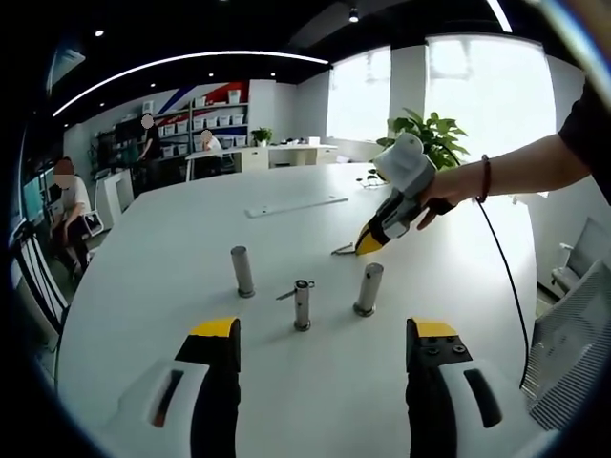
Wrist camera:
<question>Would the spot at (x=283, y=109) be farther from the viewpoint than the spot at (x=478, y=139)? True or false?</question>
<answer>true</answer>
<question>Distance from camera: which is greater, the spot at (x=261, y=173) or the spot at (x=310, y=185)?</question>
<answer>the spot at (x=261, y=173)</answer>
<question>Q: distance between the spot at (x=478, y=139) and the spot at (x=283, y=109)? In inches, please.</question>
<answer>199.6in</answer>
<question>Identify whichever of the spot at (x=438, y=265) and the spot at (x=269, y=401) lies farther from the camera.</question>
<answer>the spot at (x=438, y=265)</answer>
